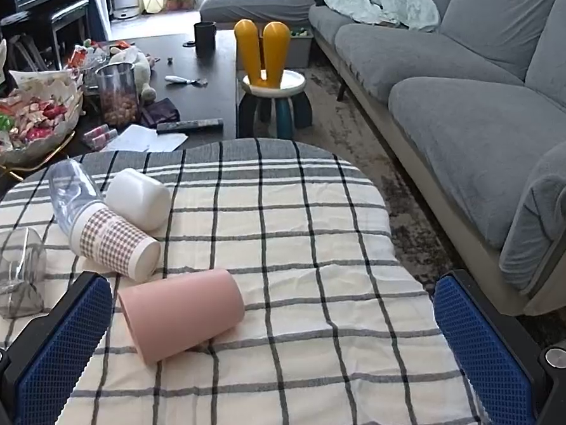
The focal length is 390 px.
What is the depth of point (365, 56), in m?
1.416
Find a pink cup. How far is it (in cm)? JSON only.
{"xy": [170, 315], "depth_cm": 30.6}
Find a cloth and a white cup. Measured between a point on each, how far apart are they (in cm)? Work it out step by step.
Cloth: at (329, 418), depth ≈ 27.7 cm
White cup: at (138, 197), depth ≈ 45.1 cm
Difference in the image plane ≈ 27.2 cm
Depth difference = 45.1 - 27.7 = 17.4 cm
Distance = √(difference in the image plane² + depth difference²) = √(27.2² + 17.4²) = 32.3 cm
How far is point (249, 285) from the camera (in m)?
0.409
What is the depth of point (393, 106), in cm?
120.0
